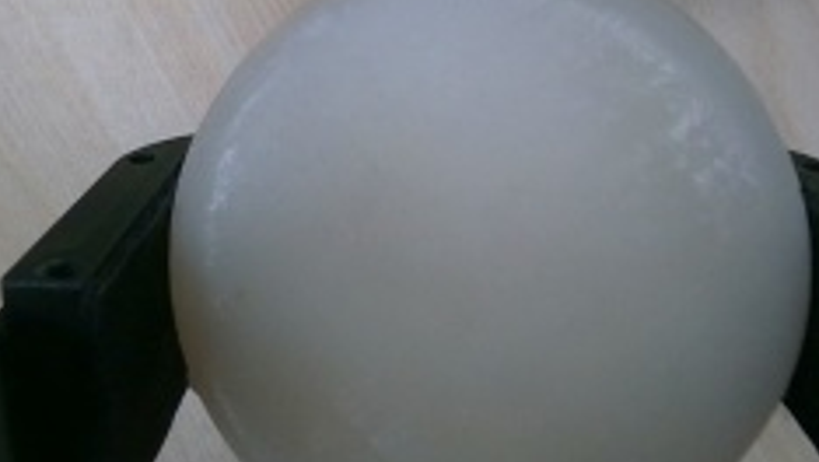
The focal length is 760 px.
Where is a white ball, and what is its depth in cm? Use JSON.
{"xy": [491, 236], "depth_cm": 7.2}
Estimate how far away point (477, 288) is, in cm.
7.2
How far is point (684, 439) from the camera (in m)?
0.074
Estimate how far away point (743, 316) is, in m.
0.074
